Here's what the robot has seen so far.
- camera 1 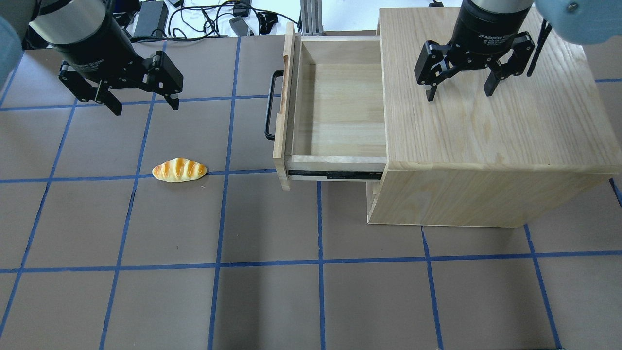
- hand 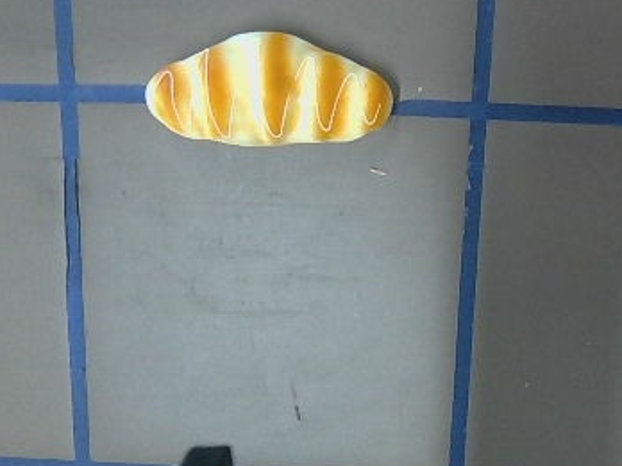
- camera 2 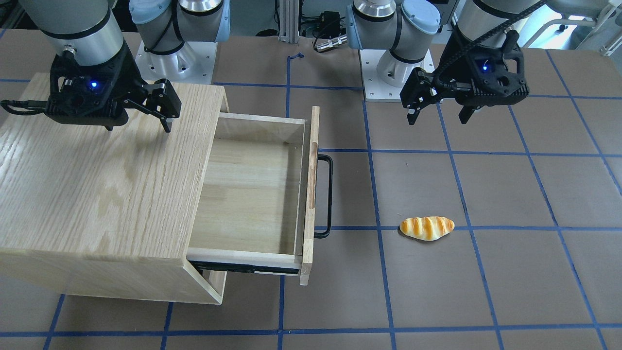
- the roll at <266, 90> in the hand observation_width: 0.063 m
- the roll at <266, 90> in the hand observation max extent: 0.135 m
